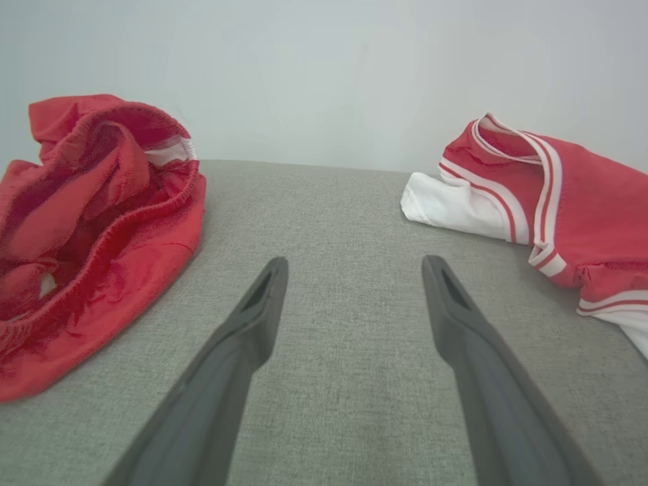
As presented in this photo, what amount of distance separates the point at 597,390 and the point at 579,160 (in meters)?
0.16

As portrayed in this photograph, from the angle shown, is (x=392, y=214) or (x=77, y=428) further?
(x=392, y=214)

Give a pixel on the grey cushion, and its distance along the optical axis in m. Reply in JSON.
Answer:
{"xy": [338, 210], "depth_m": 0.333}

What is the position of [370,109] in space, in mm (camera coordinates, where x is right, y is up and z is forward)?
(82, 234, 577)

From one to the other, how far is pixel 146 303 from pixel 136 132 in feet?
0.43

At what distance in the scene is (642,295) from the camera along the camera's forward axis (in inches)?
7.34

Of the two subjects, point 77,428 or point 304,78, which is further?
point 304,78

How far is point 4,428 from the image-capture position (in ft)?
0.57

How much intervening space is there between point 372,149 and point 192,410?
1.963 feet

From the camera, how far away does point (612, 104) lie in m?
0.51

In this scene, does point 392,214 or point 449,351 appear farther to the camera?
point 392,214

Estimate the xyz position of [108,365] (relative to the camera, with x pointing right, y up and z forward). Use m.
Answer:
(-0.127, -0.073, 0.198)

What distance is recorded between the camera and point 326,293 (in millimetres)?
233

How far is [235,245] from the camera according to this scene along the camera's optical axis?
11.21 inches

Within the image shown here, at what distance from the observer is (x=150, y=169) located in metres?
0.28

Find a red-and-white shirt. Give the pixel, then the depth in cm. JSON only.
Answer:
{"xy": [635, 229], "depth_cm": 21.6}

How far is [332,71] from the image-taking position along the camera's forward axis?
0.56 metres

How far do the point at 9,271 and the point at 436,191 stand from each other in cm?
30.8

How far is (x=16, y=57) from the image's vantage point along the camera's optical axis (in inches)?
23.85
